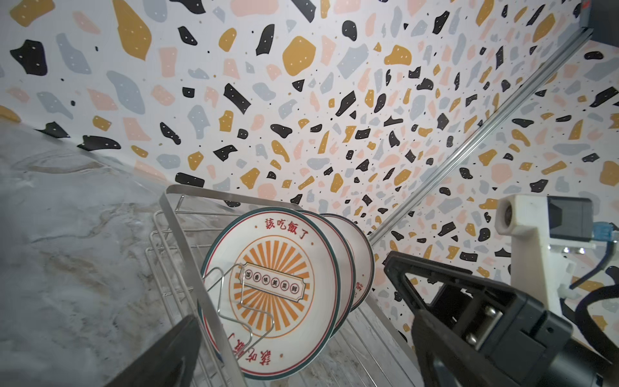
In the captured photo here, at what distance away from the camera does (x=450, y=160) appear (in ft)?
2.50

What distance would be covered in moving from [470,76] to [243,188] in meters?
0.67

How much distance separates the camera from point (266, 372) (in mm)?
233

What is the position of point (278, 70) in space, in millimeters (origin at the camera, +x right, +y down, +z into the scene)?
(-52, -236, 408)

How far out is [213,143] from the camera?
0.44 metres

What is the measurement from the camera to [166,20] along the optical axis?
315mm

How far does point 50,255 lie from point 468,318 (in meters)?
0.38

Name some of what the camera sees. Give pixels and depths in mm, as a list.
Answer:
- dish rack (187, 254): 200 mm
- frontmost plate (275, 291): 266 mm

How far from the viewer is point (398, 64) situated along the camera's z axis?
49.3cm

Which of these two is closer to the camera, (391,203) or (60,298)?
(60,298)

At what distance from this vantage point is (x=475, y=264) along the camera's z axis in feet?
2.18

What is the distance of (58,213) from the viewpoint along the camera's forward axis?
0.25 metres

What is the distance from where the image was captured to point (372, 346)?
512 millimetres

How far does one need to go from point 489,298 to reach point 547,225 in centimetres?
7.3

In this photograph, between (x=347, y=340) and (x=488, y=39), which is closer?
(x=347, y=340)

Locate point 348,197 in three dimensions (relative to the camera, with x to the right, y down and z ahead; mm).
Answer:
(138, -19, 697)

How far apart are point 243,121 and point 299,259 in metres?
0.30

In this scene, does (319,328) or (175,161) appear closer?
(319,328)
